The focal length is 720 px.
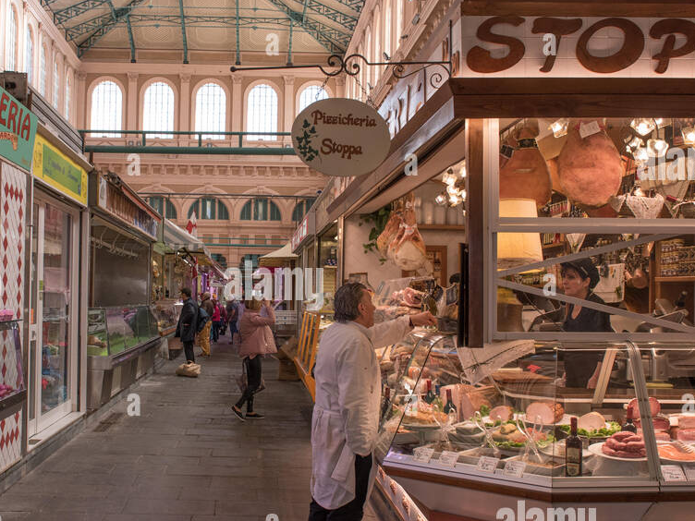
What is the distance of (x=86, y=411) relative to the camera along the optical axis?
850cm

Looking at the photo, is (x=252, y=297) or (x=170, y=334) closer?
(x=252, y=297)

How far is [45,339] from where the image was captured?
6907 mm

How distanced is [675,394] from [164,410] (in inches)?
297

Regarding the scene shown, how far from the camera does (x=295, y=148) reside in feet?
17.1

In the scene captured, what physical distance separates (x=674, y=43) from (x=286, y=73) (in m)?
32.8

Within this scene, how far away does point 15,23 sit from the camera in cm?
2617

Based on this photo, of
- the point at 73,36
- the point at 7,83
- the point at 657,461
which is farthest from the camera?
the point at 73,36

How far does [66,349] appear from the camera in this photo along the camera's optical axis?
809cm

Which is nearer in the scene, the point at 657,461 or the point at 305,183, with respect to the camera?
the point at 657,461

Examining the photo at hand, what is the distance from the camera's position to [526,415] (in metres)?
3.79

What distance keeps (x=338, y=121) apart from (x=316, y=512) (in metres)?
2.57

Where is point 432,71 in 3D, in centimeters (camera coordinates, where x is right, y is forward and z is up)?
(47, 428, 106)

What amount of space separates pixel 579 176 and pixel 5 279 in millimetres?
4336

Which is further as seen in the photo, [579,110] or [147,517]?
[147,517]

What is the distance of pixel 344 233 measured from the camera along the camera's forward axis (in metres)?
8.60

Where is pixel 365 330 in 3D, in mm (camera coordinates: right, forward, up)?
(96, 4071, -396)

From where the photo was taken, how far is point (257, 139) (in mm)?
35470

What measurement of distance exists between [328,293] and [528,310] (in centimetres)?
818

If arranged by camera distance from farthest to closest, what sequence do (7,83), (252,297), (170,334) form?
(170,334), (252,297), (7,83)

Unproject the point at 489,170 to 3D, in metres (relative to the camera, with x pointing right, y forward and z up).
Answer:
(0.71, 3.81, 0.45)

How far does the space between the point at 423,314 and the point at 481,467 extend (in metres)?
1.67

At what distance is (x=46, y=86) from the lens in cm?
2972
